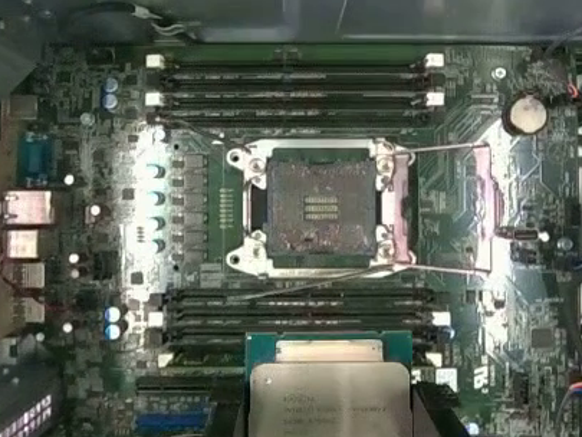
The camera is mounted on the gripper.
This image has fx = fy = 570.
[request] How far does the bare socket at pixel (319, 207) sit from the spot at pixel (26, 42)?
[reply] roughly 16.5 centimetres
[request] Estimate depth: the cpu at pixel (329, 430).
[reply] Maybe 15.4 centimetres.
[request] What is the distance between the camera and the bare socket at pixel (319, 207)?
[reply] Looks like 31.2 centimetres.
[request] At what distance from the camera does the motherboard at pixel (125, 265) appear?
[reply] Roughly 31.7 centimetres from the viewpoint.
[request] How far does the camera sit from the spot at pixel (196, 385)?
[reply] 31.0 centimetres, roughly.
